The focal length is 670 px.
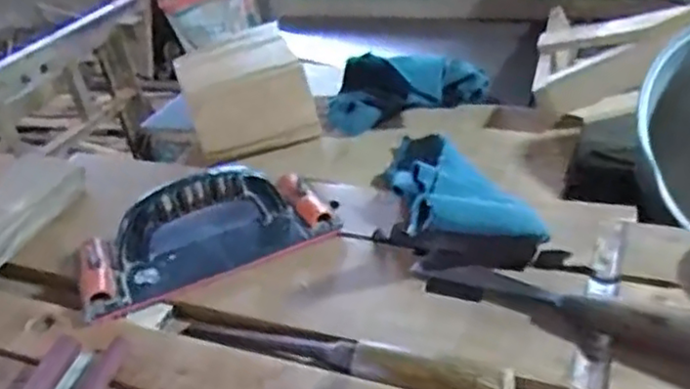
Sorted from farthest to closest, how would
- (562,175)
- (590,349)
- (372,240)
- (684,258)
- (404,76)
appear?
1. (404,76)
2. (562,175)
3. (372,240)
4. (684,258)
5. (590,349)

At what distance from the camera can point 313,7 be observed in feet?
4.24

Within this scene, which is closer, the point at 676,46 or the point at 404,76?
the point at 676,46

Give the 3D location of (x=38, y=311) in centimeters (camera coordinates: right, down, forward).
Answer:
(-25.2, 9.6, 55.1)

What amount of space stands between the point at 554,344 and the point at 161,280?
0.31m

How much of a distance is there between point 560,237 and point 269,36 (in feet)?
1.48

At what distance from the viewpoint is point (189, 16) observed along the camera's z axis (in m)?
2.64

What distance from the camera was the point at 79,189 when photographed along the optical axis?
0.70m

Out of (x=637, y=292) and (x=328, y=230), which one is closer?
(x=637, y=292)

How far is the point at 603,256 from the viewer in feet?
1.72

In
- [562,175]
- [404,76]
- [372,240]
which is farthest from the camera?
[404,76]

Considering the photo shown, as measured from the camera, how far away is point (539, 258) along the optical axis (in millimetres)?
524

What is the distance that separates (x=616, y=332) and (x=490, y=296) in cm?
9.8

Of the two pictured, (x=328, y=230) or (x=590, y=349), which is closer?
(x=590, y=349)

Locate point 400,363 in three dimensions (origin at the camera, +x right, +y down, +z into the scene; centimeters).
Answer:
(3.7, 11.2, 44.7)

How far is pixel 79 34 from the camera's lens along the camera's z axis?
5.161 feet

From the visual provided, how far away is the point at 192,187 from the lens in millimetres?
562

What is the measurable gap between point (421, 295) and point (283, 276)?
0.375ft

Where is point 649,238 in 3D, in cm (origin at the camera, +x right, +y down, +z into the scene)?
(24.4, 3.6, 53.7)

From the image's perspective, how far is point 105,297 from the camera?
1.769 ft

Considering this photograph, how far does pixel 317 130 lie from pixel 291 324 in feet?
1.06

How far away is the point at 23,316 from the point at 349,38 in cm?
88.1

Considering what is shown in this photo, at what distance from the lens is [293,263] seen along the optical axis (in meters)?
0.56
